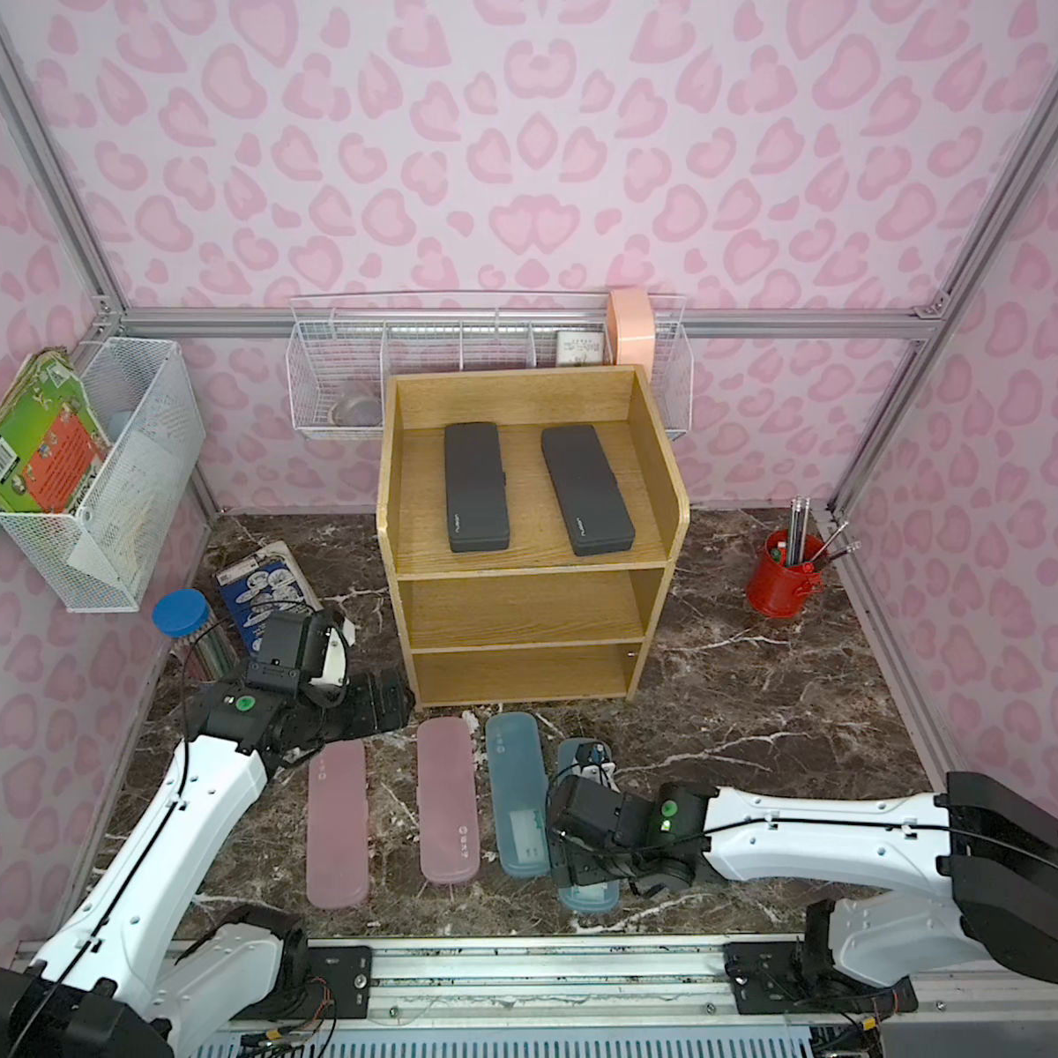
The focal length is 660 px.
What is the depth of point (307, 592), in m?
1.078
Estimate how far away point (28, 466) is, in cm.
71.5
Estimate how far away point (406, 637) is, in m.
0.823
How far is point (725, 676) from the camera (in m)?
1.010
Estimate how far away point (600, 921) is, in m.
0.794
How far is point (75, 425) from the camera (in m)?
0.789
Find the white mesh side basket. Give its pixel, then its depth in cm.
(100, 555), 73.6 cm
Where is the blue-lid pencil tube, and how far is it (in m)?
(202, 650), 0.875 m
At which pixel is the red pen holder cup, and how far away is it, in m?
(785, 576), 1.027 m
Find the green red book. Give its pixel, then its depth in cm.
(40, 445), 73.3 cm
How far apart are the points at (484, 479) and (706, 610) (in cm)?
50.2
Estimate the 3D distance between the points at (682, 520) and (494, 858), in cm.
48.7
